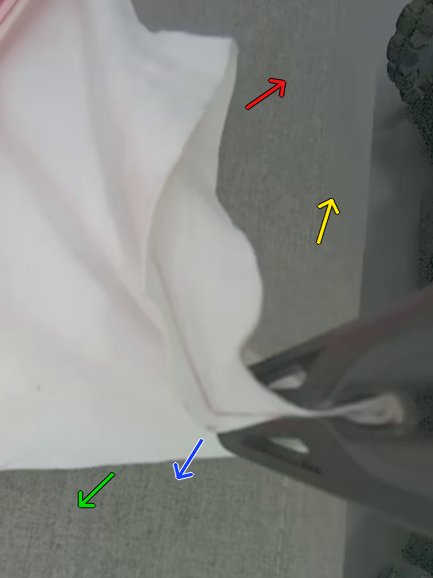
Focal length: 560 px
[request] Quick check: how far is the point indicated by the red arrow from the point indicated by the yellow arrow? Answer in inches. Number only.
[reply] 1.9
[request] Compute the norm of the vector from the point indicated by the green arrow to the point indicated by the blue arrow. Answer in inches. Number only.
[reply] 1.2
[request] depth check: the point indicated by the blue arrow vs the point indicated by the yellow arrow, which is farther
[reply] point indicated by the yellow arrow
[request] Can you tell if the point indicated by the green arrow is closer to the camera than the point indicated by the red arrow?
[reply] yes
